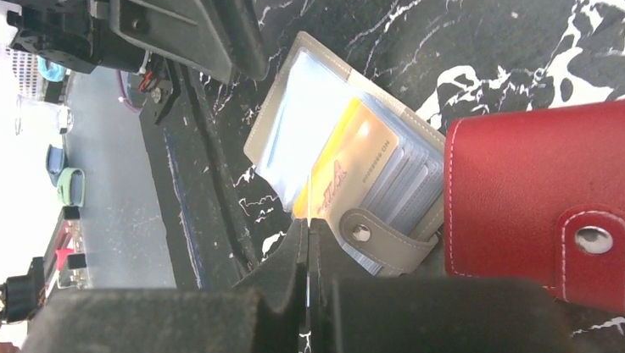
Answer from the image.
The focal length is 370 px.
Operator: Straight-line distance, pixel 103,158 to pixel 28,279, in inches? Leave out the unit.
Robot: 19.9
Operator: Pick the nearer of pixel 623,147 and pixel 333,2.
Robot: pixel 623,147
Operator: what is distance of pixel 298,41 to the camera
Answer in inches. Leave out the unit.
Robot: 10.3
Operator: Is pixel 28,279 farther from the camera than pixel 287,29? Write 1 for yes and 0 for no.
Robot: 1
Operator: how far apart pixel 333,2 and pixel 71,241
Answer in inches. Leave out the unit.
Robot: 31.9
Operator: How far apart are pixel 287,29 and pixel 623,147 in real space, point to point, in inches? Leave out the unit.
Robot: 9.2
